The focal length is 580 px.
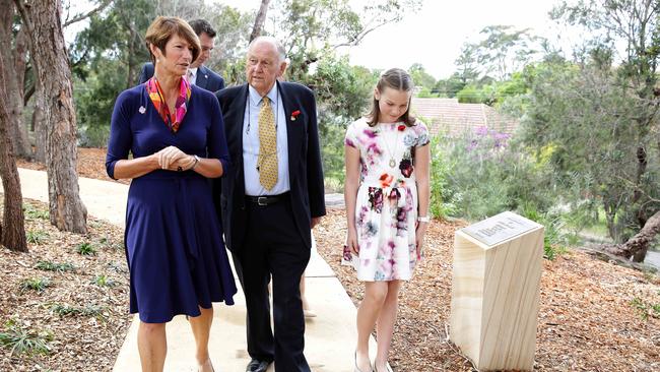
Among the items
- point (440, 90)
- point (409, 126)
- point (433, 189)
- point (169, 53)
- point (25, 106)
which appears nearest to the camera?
point (169, 53)

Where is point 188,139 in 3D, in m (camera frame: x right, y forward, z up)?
(-0.66, 2.69, 0.21)

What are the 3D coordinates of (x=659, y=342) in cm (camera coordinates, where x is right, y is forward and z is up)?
(250, 439, -118)

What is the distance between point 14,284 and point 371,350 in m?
2.67

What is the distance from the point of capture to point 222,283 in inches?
112

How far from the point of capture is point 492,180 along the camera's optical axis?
46.8 feet

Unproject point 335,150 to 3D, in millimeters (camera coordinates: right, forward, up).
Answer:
(133, 13797, 835)

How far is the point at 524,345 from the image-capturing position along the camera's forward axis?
3.44 meters

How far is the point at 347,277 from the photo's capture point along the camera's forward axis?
222 inches

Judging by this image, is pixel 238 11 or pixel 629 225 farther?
pixel 238 11

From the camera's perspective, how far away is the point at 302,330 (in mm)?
3104

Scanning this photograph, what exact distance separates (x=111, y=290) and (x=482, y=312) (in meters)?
2.99

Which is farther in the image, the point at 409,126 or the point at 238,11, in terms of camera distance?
the point at 238,11

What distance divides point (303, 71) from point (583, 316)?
28.2 ft

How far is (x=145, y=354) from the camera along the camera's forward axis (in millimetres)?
2684

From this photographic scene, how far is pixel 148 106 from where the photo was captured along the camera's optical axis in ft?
8.70

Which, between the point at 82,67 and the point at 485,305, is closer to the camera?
the point at 485,305

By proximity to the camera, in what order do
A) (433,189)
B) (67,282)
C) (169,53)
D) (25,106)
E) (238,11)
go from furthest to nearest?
(25,106) > (238,11) > (433,189) > (67,282) > (169,53)

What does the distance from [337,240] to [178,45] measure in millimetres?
4948

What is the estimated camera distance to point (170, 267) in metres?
2.67

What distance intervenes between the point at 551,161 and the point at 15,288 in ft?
42.3

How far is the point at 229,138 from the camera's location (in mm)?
3020

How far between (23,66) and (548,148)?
13.1 metres
